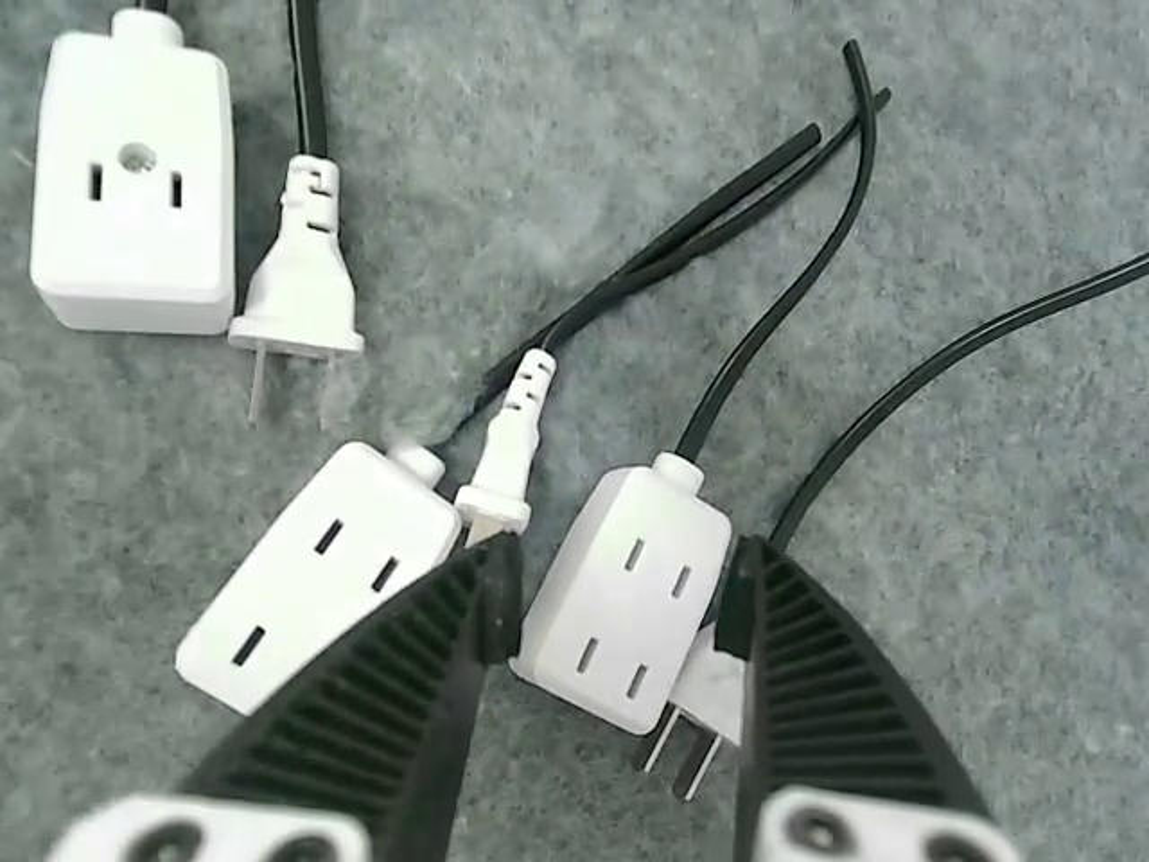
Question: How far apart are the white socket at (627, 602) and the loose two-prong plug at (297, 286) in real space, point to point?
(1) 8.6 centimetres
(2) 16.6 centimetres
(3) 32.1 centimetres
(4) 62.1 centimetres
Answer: 1

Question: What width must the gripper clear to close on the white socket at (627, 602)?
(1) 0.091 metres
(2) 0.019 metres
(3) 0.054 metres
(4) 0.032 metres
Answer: 4

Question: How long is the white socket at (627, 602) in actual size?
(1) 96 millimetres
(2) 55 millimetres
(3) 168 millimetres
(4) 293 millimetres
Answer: 2

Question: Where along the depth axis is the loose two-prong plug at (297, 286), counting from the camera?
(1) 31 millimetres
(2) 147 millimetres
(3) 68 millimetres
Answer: 2

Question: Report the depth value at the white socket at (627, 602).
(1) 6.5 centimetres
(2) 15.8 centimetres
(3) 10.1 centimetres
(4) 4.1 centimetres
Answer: 2

